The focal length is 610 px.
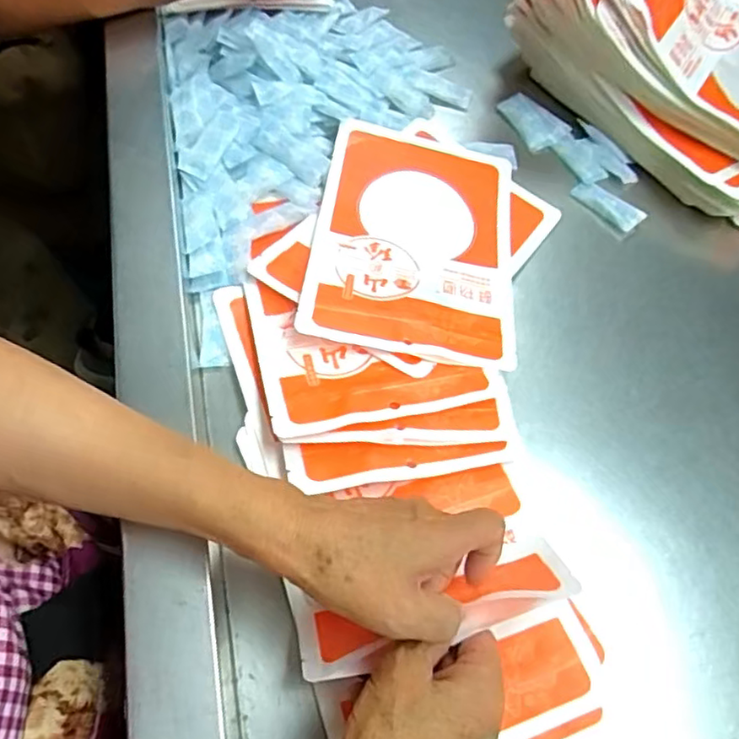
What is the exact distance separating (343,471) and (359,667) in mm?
125

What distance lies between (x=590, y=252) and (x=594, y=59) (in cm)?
18.5

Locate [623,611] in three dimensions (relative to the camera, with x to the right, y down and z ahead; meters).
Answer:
(0.168, 0.160, 0.405)

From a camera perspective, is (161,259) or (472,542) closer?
(472,542)

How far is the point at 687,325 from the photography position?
53.1 centimetres

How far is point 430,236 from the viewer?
520mm

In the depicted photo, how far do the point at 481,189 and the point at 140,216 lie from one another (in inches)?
11.82

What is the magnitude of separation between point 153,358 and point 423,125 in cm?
36.2

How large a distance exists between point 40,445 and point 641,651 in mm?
376

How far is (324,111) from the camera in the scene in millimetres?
572

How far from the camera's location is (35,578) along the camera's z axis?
0.36 m

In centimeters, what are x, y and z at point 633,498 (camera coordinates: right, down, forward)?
(19.3, 9.4, 44.7)

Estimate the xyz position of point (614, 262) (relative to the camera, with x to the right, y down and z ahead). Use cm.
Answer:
(22.4, -9.8, 56.0)

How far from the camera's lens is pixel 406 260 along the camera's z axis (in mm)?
505

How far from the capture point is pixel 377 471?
0.41 metres

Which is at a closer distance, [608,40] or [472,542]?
[472,542]

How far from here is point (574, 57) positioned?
591 millimetres

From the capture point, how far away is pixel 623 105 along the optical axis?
0.59 m

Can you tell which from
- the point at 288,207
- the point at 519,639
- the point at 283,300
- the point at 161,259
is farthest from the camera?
the point at 288,207

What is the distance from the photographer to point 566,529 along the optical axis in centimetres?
42.5

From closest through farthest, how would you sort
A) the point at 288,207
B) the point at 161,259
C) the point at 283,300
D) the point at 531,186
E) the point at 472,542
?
1. the point at 472,542
2. the point at 161,259
3. the point at 283,300
4. the point at 288,207
5. the point at 531,186

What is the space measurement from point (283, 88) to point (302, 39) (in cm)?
8.1

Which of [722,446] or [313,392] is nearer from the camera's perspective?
[313,392]
